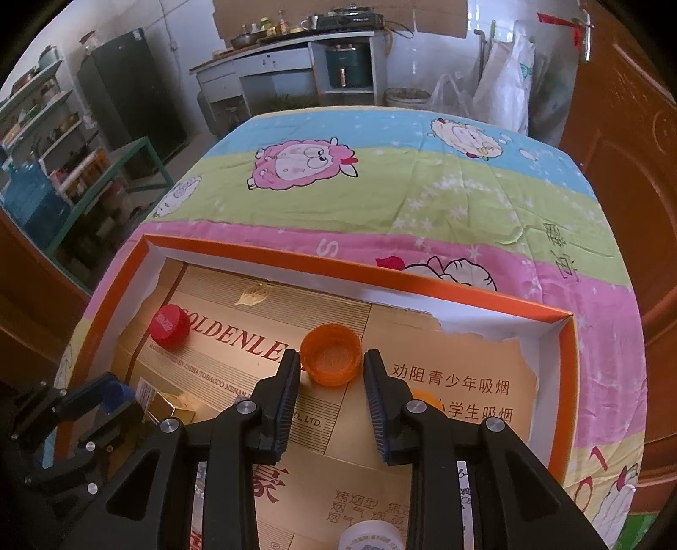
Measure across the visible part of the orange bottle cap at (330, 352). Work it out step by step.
Real size ≈ 3.2 cm
Opposite edges: (330, 323), (330, 387)
Apparent size = 387 - 323 = 64 px
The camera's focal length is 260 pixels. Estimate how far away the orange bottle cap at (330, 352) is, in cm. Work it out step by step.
Distance = focal length * real size / apparent size = 260 * 3.2 / 64 = 13.0 cm
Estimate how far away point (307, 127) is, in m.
0.298
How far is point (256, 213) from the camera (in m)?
0.209
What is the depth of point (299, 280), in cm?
15.0
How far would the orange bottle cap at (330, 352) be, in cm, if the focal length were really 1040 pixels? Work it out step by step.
Distance = focal length * real size / apparent size = 1040 * 3.2 / 64 = 52.0 cm
